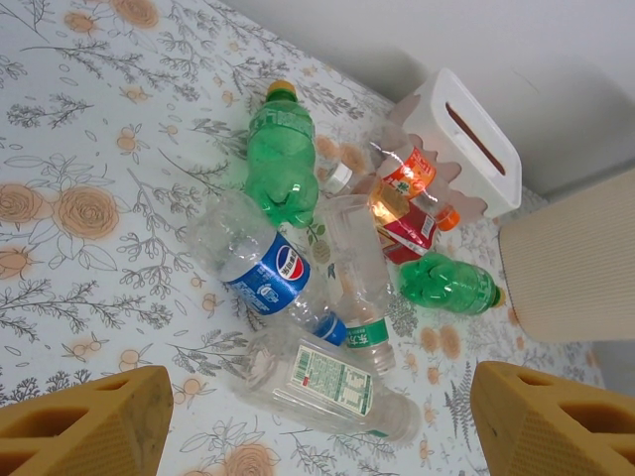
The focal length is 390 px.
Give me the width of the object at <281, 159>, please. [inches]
2.3 inches
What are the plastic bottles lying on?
A white floral-patterned surface
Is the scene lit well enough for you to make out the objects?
Yes, the lighting is fairly even and the objects are easy to make out.
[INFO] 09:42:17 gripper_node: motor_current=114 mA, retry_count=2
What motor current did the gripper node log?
The gripper node logged a motor current of 114 mA.
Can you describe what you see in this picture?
Several plastic bottles, some clear and some green, lie on a floral-patterned surface near a white tissue box, with your gripper's fingers showing at the bottom corners.
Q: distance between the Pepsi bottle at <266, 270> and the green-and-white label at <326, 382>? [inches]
3.6 inches
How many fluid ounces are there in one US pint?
16 US fluid ounces
